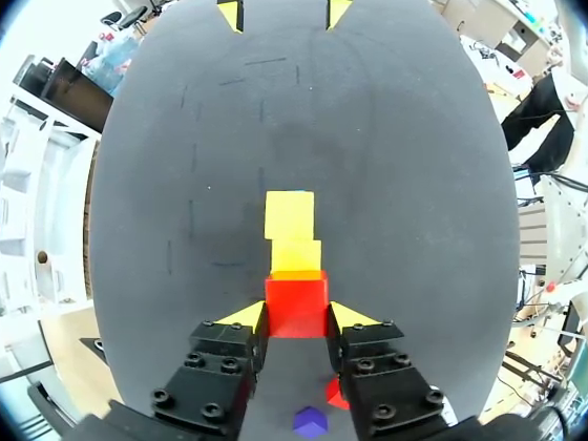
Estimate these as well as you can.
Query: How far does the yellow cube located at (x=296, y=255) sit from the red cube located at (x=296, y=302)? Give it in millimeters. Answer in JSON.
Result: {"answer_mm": 35}
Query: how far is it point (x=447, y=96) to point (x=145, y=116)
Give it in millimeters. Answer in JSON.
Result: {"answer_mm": 458}
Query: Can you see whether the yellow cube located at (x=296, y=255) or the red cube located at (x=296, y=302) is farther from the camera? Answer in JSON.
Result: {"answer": "yellow cube"}
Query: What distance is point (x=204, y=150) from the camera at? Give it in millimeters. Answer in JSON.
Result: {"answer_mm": 241}
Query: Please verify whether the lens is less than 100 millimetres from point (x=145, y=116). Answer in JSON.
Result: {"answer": false}
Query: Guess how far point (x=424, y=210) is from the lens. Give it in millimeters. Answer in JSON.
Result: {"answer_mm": 221}
